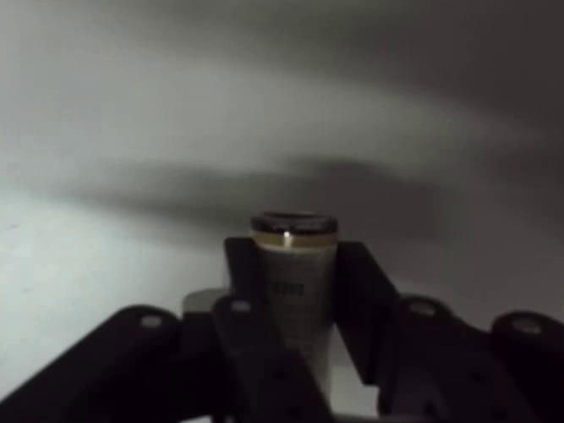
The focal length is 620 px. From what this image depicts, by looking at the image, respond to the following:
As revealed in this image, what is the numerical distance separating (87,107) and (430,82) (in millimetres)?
135

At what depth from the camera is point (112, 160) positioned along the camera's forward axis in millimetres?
241

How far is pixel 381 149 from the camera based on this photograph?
254mm

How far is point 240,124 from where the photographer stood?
24.6cm

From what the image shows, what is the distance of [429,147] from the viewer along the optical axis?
0.842 ft

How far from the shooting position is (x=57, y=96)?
23.5cm

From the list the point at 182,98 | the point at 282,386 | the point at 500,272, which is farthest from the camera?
the point at 500,272

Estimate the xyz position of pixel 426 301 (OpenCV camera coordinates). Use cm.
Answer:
(3.0, 1.9, 13.7)

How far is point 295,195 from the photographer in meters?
0.252

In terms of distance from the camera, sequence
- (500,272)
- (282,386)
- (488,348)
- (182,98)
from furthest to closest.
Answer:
(500,272), (182,98), (488,348), (282,386)

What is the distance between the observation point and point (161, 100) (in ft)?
0.791

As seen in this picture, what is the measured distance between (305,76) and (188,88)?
4.6cm

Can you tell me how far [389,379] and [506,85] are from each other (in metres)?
0.164

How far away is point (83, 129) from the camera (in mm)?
238

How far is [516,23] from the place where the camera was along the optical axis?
0.842 ft

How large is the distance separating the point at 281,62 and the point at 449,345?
0.158 m

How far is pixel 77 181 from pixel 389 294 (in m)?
0.146

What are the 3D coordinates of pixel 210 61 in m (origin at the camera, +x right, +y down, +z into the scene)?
(-0.028, -0.059, 0.242)

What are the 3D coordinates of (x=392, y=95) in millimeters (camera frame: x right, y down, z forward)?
(42, -46, 253)

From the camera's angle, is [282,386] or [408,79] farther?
[408,79]

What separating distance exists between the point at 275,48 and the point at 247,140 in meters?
0.037

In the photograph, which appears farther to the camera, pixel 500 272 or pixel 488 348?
pixel 500 272
